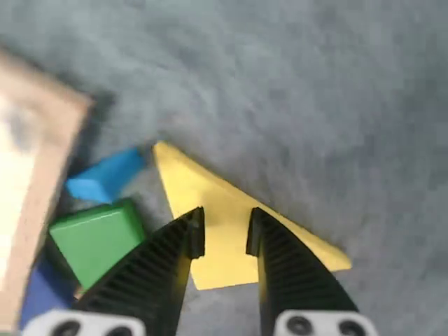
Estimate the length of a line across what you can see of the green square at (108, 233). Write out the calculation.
Physical size ≈ 3.5 cm
Edge pixels: (66, 258), (140, 215)
Size in the image = √((140 − 66)² + (258 − 215)²) = 86 px
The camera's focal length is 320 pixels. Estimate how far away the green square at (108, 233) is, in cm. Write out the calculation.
Distance from the camera = focal length × physical size / size in the image = 320 × 3.5 / 86 = 13.0 cm
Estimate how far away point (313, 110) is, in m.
0.119
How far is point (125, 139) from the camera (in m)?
0.122
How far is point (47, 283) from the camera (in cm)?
14.0
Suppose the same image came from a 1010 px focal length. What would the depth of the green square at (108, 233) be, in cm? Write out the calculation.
Distance from the camera = focal length × physical size / size in the image = 1010 × 3.5 / 86 = 41.1 cm
